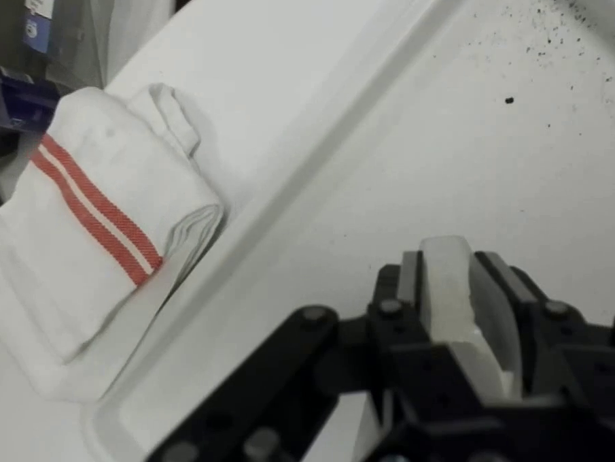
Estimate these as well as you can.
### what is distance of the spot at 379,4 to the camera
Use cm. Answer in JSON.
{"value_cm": 30.2}

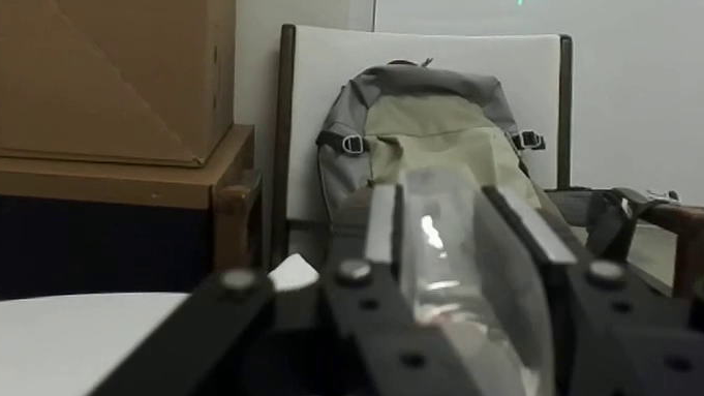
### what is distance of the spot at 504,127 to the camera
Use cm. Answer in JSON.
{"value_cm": 123.9}

